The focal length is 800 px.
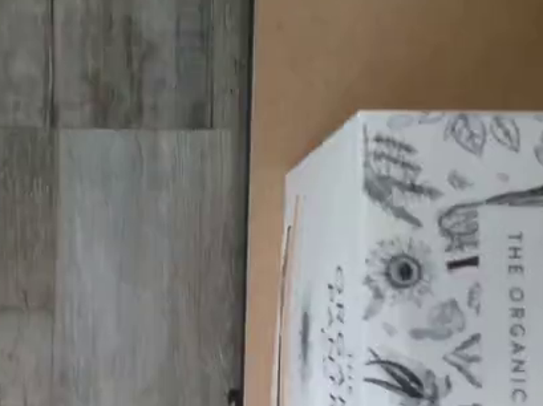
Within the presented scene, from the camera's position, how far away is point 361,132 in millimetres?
176

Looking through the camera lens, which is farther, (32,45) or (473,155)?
(32,45)

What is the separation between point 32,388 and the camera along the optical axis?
1.351 ft

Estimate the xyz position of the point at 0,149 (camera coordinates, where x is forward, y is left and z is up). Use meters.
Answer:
(0.416, 0.143, 0.028)

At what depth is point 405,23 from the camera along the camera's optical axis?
363mm

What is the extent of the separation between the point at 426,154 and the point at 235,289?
0.263 metres

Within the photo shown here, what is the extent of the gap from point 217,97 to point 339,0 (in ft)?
0.316

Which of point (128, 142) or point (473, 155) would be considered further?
point (128, 142)

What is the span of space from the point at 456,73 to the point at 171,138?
0.152 m

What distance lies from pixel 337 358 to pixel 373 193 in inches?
1.75

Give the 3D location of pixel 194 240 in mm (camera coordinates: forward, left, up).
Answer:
(424, 41, -20)

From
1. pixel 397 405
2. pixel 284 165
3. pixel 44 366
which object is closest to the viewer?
pixel 397 405

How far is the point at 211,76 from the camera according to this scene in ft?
1.409

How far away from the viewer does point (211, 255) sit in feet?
1.393

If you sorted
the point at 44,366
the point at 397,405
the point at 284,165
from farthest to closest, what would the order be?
the point at 44,366, the point at 284,165, the point at 397,405

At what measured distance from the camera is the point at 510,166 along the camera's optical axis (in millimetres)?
174

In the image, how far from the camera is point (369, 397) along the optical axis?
0.173 metres

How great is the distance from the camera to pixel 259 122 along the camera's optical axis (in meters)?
0.358

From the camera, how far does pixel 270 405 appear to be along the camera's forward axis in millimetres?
347

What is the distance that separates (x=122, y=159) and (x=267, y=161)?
4.01 inches

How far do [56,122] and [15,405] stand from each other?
148 millimetres

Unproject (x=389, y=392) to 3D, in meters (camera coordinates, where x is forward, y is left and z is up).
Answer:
(0.171, -0.025, -0.039)

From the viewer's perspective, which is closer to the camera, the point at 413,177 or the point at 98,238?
the point at 413,177
